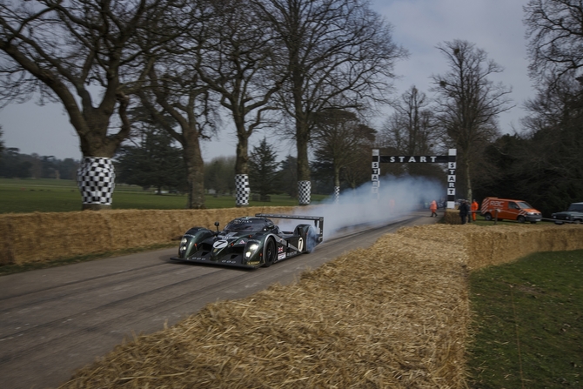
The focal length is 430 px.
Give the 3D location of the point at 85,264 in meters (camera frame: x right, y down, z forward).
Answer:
(-5.12, 1.75, 10.73)

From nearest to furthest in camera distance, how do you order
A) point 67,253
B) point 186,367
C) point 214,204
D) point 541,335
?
1. point 186,367
2. point 541,335
3. point 67,253
4. point 214,204

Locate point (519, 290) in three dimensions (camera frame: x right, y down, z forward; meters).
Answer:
(6.11, 2.56, 11.55)

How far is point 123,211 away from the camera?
46.9 ft

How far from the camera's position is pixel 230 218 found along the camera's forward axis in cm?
1970

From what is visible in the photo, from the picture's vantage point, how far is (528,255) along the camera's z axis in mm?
18906

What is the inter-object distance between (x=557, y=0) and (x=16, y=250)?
28704 millimetres

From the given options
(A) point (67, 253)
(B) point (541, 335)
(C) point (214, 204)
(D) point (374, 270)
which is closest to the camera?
(D) point (374, 270)

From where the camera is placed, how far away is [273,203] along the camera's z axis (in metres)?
58.3

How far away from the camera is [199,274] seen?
9.84m

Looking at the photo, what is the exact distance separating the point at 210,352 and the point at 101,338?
3110mm

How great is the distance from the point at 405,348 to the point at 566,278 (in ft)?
43.2

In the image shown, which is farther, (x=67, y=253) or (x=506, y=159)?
(x=506, y=159)

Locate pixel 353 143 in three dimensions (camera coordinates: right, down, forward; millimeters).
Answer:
(7237, -5971, 50219)

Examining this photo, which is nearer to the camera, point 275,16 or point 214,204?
point 275,16

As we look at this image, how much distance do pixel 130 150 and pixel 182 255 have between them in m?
55.0

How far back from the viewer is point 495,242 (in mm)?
15898

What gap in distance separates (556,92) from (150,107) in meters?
24.2

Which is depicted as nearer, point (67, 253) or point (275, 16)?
point (67, 253)

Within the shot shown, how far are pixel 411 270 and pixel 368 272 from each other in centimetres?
85

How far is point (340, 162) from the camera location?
165 ft

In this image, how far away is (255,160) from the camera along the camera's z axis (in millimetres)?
69438

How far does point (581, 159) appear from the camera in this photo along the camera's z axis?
2789 cm
